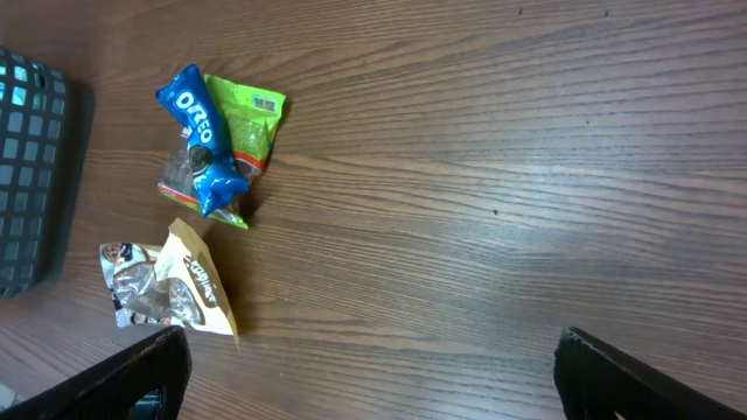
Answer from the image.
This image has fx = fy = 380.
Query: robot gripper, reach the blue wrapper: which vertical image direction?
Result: up
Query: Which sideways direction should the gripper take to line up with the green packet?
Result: left
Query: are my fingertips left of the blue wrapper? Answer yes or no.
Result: no
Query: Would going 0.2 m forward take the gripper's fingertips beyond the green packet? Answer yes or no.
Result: no
